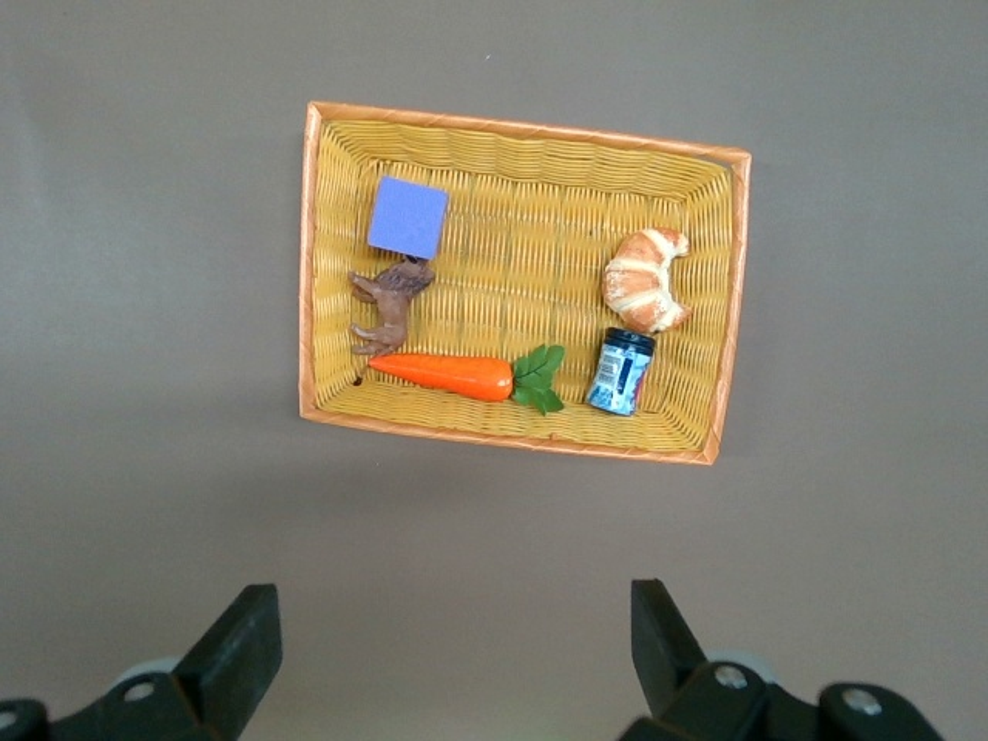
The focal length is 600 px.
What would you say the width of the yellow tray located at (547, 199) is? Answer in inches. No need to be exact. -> Approximately 15 inches
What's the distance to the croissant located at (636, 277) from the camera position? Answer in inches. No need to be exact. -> Approximately 22 inches
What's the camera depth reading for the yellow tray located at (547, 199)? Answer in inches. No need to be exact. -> Approximately 23 inches
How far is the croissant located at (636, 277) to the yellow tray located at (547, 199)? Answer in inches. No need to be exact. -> Approximately 5 inches
